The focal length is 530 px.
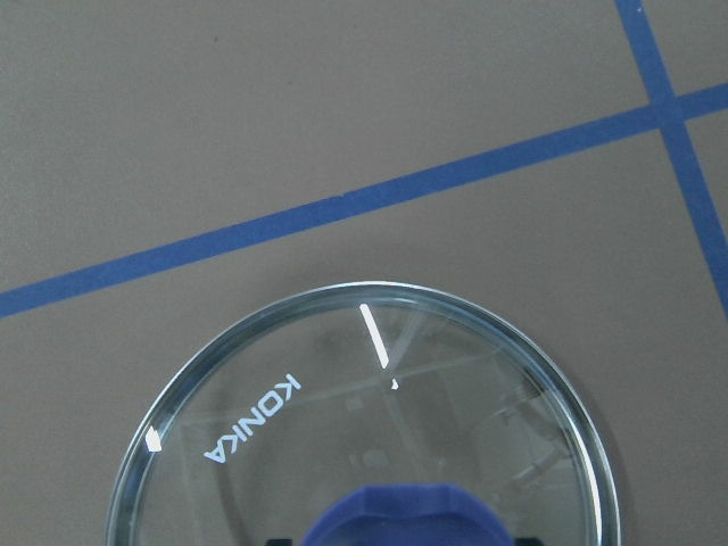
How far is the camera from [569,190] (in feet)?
0.67

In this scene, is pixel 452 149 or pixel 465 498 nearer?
pixel 465 498

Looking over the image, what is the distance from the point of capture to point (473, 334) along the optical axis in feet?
0.65

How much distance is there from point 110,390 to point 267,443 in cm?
6.7

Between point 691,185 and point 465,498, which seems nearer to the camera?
point 465,498

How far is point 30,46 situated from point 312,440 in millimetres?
203

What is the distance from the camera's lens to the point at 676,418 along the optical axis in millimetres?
196

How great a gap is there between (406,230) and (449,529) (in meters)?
0.11

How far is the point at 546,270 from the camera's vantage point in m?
0.20

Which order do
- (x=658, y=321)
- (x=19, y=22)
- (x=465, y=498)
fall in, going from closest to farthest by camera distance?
(x=465, y=498), (x=658, y=321), (x=19, y=22)

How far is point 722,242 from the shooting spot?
0.656 ft

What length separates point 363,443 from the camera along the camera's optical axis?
19.9 cm

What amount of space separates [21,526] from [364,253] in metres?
0.17

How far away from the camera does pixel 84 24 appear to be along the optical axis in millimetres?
222

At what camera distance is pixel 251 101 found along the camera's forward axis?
21.5 cm

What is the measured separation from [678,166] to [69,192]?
0.24 metres

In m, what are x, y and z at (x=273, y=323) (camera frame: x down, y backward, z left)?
(0.019, -0.204, 0.035)

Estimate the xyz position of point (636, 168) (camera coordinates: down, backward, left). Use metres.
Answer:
(-0.041, -0.204, -0.105)

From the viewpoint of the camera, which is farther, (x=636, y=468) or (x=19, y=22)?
(x=19, y=22)

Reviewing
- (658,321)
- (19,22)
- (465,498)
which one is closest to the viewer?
(465,498)

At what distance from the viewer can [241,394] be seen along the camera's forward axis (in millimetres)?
203

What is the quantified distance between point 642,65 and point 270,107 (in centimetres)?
14.8

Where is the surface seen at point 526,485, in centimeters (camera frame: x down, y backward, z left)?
(7.7, -19.2, -5.9)
